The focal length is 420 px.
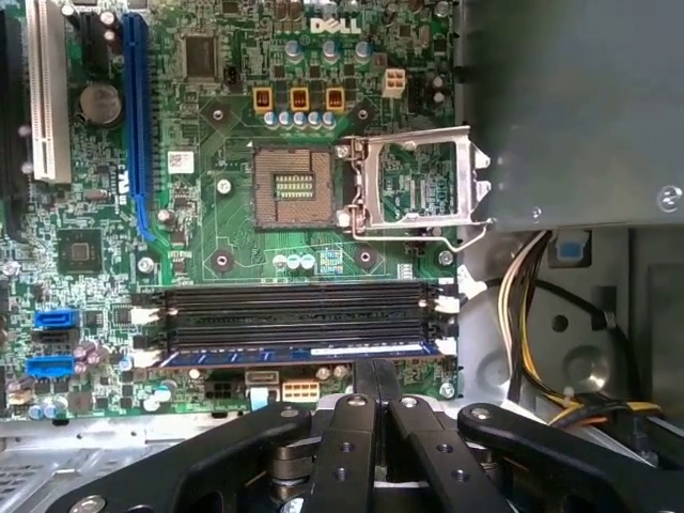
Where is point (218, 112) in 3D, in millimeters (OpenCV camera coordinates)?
(-64, -76, 215)

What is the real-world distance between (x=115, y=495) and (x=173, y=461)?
1.3 cm

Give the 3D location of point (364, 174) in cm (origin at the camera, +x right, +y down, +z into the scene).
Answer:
(1.1, -4.4, 21.5)

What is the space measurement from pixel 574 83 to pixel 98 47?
215 mm

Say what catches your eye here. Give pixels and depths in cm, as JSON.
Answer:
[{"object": "open processor socket", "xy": [291, 187], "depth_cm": 21.9}, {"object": "motherboard", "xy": [213, 234], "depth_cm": 21.9}, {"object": "ram", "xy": [299, 352], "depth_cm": 21.0}]

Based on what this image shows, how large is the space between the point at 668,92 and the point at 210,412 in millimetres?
228

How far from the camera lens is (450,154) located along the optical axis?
0.728 feet

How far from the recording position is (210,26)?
214 millimetres

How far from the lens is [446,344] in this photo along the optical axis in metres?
0.210

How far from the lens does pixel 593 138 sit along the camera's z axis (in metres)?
0.128

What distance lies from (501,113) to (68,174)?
0.693 feet

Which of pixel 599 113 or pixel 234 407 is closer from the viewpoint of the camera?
pixel 599 113

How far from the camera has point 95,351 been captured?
21.2 centimetres

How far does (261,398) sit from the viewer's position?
0.673 ft

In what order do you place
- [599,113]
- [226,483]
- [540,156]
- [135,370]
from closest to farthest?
[226,483] < [599,113] < [540,156] < [135,370]

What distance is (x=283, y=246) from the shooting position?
0.727 feet

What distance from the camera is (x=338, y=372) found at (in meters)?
0.214

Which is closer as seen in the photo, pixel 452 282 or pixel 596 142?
pixel 596 142
